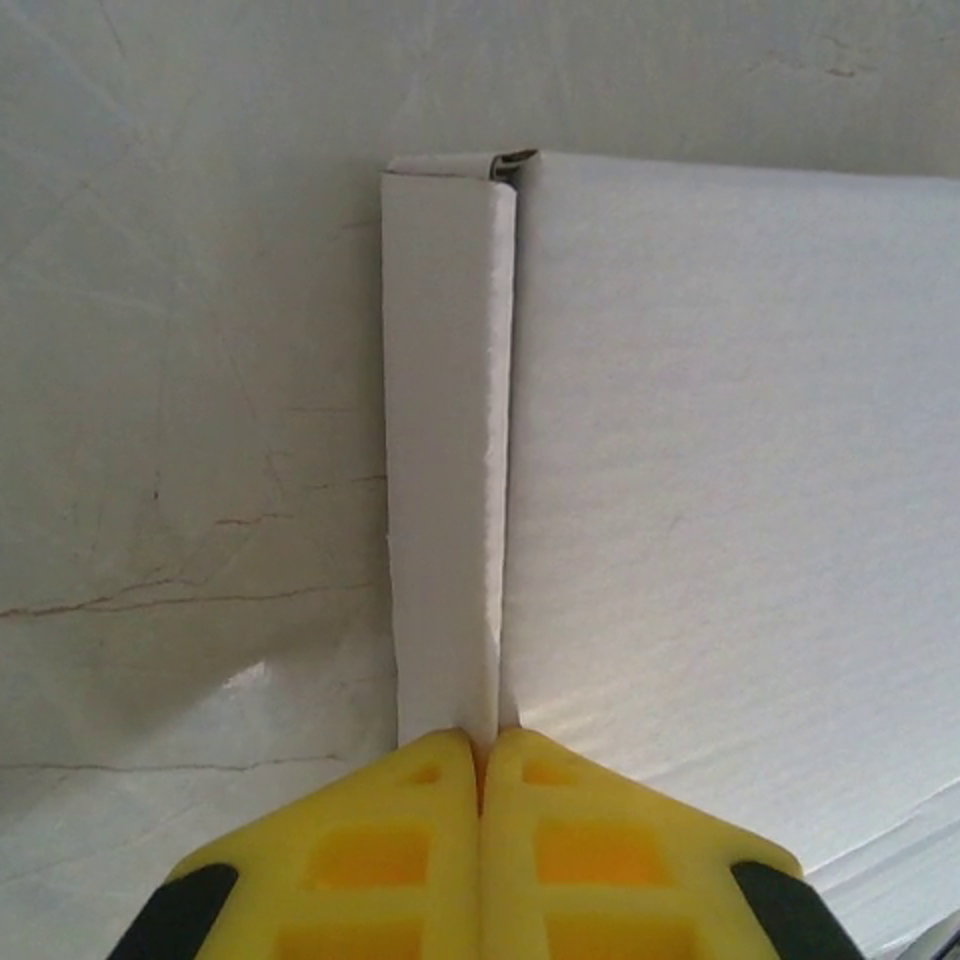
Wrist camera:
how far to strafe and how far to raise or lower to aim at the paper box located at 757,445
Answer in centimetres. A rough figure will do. Move the gripper 4 centimeters right and 3 centimeters up.
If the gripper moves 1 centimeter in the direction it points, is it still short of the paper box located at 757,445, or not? Yes.
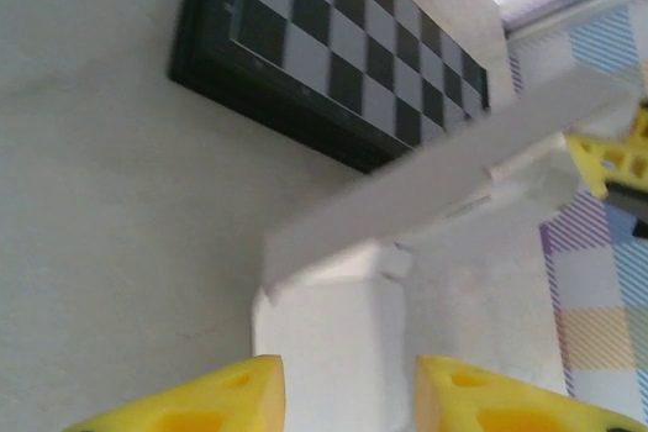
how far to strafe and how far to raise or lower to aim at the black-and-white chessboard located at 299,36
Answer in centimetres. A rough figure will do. Move the gripper 3 centimeters left and 3 centimeters up.
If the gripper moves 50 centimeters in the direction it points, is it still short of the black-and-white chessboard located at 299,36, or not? No.
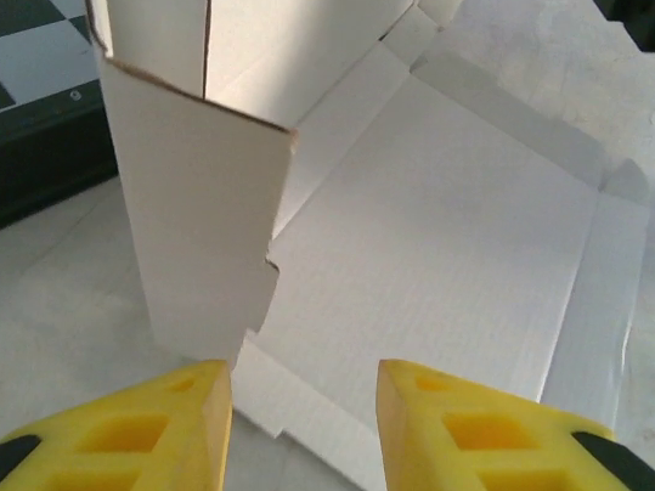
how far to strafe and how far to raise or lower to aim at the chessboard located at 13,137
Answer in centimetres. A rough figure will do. Move the gripper 10 centimeters left and 2 centimeters up.
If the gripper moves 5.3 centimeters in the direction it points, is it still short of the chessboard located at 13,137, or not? Yes.
